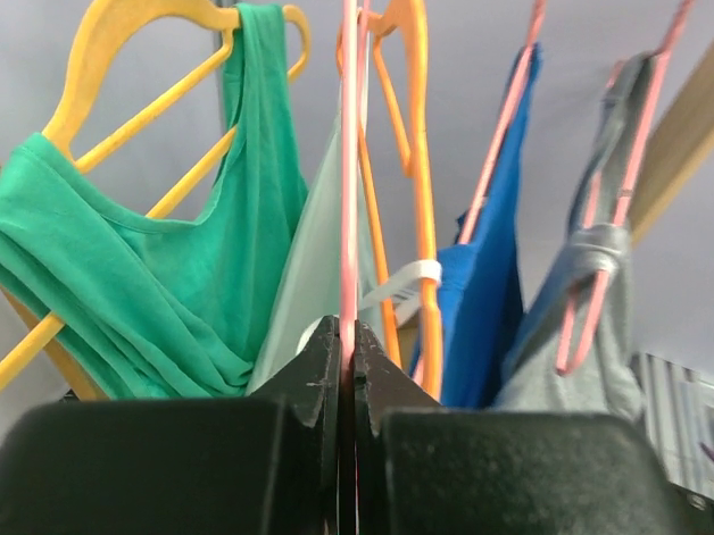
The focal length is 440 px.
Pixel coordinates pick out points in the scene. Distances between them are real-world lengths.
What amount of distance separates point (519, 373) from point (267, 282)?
250 millimetres

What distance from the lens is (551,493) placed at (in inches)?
1.19

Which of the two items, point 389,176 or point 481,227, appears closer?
point 481,227

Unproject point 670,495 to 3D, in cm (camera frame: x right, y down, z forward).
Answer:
(2.2, 1.6, 3.0)

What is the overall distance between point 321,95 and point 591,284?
49.8cm

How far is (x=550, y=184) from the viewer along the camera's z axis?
583mm

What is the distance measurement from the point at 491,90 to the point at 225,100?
0.34 meters

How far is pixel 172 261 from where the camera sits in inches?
12.68

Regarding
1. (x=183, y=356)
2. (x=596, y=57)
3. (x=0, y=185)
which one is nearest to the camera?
(x=0, y=185)

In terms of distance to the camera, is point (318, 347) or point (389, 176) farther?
point (389, 176)

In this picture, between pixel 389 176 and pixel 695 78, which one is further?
pixel 389 176

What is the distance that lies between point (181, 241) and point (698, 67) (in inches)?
16.39

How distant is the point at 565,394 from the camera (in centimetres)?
48.6

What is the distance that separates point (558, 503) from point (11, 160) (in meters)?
0.22

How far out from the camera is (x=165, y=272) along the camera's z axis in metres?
0.32

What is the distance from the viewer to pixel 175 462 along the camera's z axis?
0.03 m

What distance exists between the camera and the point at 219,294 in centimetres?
41.7

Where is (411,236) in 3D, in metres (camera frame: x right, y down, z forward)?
(0.091, -0.051, 0.747)

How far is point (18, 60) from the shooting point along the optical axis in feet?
1.20

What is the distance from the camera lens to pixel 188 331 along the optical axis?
329mm

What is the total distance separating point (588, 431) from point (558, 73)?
21.78 inches

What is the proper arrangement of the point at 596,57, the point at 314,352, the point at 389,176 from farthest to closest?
the point at 389,176
the point at 596,57
the point at 314,352

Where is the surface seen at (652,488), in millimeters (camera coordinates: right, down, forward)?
(20, 15, 30)
